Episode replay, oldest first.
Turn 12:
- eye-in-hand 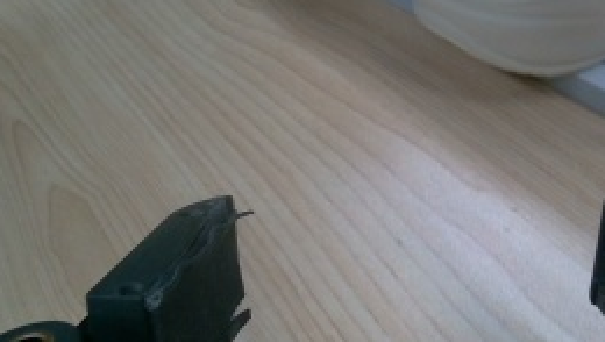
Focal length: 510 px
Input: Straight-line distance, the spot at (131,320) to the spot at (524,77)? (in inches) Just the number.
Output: 6.8
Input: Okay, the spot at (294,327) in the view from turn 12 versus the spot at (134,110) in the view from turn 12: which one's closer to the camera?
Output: spot at (294,327) in the view from turn 12
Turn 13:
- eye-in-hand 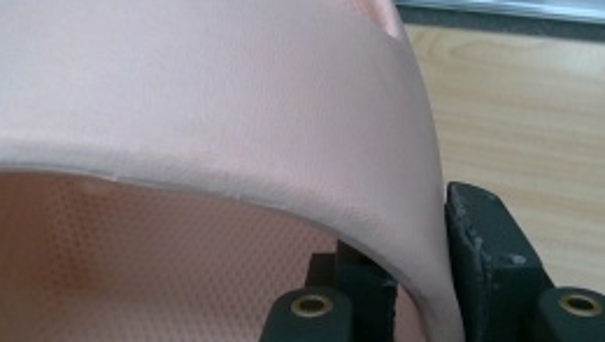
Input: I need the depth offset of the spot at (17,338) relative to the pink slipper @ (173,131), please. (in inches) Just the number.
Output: 2.4
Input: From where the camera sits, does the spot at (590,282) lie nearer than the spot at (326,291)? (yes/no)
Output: No.
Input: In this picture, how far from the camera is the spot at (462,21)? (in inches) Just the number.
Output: 45.3
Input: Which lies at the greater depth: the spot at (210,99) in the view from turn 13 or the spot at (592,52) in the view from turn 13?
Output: spot at (592,52) in the view from turn 13
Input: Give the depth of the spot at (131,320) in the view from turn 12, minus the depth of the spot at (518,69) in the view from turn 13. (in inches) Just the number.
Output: -9.1
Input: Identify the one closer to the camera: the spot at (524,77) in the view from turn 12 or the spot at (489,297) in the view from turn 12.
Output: spot at (489,297) in the view from turn 12
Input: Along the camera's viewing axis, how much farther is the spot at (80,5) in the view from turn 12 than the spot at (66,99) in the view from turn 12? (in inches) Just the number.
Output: 1.7
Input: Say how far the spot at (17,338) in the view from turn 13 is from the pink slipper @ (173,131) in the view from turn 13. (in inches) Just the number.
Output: 3.7
